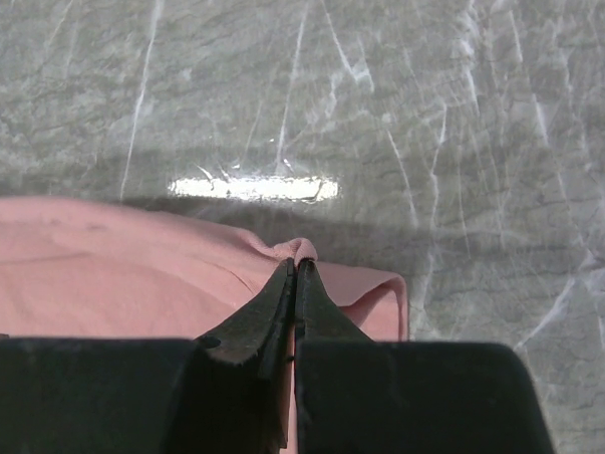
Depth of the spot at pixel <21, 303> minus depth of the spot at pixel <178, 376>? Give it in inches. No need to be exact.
by 12 in
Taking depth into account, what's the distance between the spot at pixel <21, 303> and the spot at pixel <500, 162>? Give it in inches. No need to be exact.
About 15 in, straight-line.
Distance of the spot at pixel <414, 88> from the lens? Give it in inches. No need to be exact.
The camera is 8 in from the spot at pixel <414, 88>.
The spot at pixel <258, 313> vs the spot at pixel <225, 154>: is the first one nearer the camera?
Yes.
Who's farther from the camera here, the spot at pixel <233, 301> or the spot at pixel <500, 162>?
The spot at pixel <233, 301> is further.
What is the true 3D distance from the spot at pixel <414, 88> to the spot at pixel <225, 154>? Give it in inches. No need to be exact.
Roughly 5 in in a straight line.
